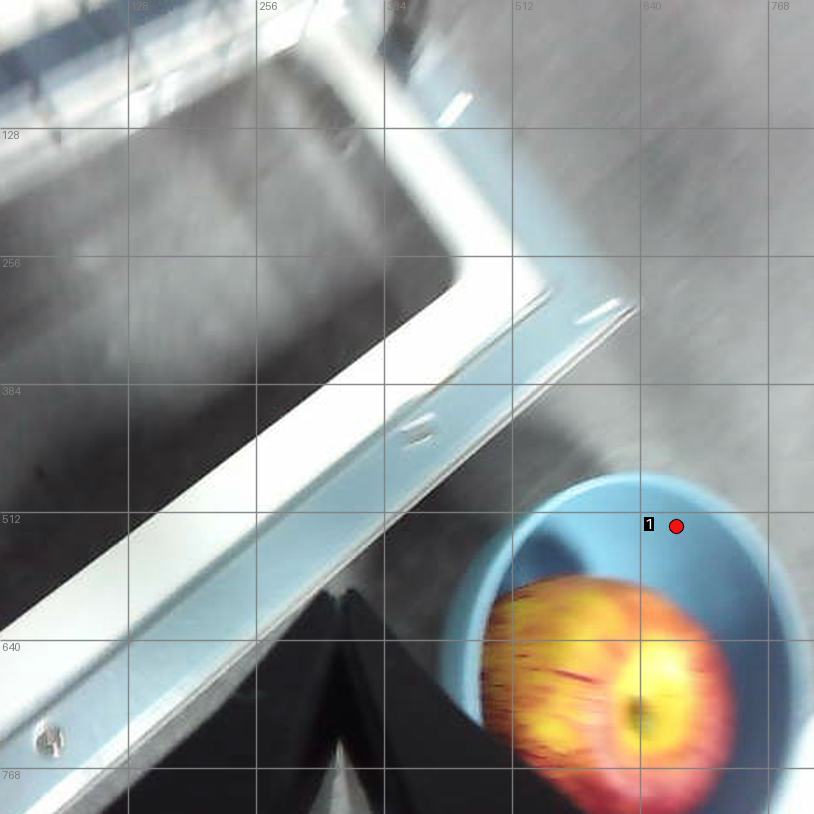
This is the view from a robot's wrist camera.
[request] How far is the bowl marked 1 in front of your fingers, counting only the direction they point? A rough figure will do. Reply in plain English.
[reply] 127 millimeters.
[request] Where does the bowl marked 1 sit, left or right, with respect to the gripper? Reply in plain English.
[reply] I'd say right.
